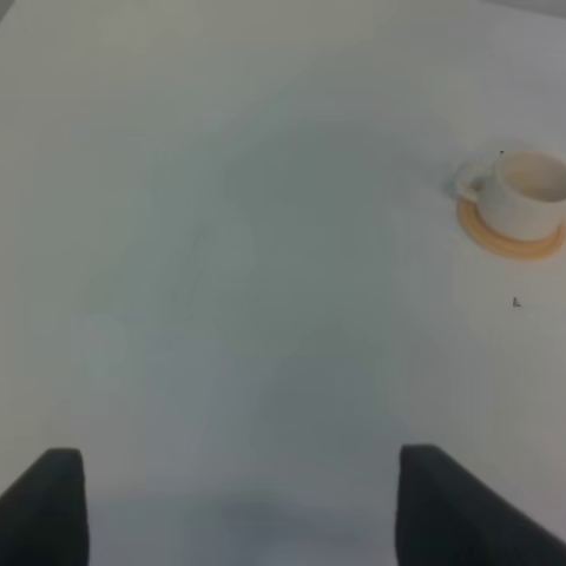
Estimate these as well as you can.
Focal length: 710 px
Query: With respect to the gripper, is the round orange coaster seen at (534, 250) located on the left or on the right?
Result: right
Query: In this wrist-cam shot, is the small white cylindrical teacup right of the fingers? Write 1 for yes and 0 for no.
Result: 1
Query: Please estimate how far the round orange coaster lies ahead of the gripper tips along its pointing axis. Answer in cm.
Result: 34.6 centimeters
